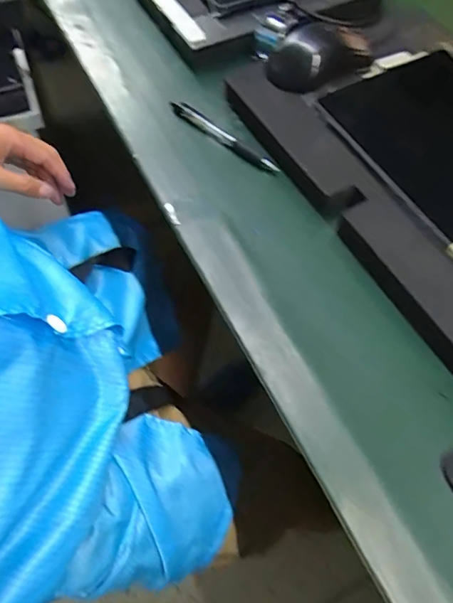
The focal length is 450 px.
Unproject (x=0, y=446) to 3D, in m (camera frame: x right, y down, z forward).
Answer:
(-0.163, 0.105, 0.327)

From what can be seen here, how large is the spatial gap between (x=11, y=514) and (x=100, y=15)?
54.5 centimetres

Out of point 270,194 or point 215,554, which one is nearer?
point 270,194

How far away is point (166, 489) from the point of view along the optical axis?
0.477 m

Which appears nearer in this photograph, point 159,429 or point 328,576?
point 159,429

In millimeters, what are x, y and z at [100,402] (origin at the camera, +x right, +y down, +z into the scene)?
(-120, 97, 433)

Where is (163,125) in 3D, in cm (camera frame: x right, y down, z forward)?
(-6.4, -18.0, 46.4)

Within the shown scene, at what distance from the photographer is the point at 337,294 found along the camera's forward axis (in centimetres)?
37.9

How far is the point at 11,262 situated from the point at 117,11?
364 mm

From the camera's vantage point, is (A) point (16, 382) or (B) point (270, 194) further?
(B) point (270, 194)

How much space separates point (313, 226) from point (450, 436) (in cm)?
20.2

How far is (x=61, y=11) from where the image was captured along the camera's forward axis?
1.785ft

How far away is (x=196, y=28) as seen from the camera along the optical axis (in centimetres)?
49.1

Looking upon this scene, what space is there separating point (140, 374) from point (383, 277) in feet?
1.011

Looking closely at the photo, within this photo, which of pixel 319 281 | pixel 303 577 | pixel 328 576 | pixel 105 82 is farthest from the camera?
pixel 303 577

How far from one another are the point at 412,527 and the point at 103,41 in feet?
1.854

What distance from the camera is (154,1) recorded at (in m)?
0.526

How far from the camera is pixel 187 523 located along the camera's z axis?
1.606 feet

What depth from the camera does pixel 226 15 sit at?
50.5cm

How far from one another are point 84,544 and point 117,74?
47.9 centimetres

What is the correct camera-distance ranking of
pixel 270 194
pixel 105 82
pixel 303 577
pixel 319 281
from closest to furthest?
pixel 319 281, pixel 270 194, pixel 105 82, pixel 303 577

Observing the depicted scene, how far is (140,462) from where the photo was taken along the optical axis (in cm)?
46.7

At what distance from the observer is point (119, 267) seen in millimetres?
581
